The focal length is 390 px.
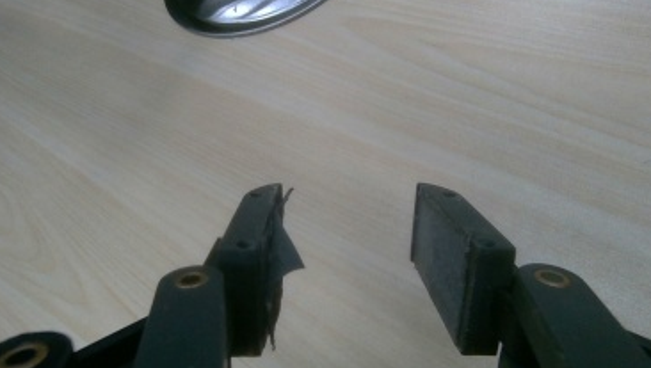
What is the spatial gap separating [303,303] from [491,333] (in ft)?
0.32

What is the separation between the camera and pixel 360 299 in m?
0.16

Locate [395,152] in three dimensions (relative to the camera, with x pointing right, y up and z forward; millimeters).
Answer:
(32, 15, 178)

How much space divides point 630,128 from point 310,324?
150 millimetres

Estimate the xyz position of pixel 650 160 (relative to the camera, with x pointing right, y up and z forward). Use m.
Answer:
(0.123, 0.009, 0.150)

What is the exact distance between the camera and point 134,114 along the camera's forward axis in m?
0.23

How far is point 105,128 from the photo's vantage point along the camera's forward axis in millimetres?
232

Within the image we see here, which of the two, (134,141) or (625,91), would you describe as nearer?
(625,91)

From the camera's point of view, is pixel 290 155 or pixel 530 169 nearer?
pixel 530 169

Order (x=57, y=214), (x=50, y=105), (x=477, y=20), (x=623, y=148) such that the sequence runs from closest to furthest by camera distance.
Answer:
(x=623, y=148), (x=477, y=20), (x=57, y=214), (x=50, y=105)

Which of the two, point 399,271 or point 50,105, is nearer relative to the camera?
point 399,271

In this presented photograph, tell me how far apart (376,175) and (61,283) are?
171 mm

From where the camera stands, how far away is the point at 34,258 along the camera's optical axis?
20.7 cm

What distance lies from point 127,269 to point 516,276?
180 millimetres

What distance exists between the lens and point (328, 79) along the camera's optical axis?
0.20 metres

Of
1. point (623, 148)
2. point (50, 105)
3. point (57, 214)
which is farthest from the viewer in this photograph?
point (50, 105)

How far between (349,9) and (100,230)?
0.18 meters

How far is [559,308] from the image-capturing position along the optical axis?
0.06 metres

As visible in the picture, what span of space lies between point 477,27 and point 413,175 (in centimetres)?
8.5

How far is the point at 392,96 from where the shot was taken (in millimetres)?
190

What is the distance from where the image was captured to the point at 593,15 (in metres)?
0.18

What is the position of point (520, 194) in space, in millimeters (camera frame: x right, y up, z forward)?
(78, -4, 157)

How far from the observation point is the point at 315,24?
0.726 feet
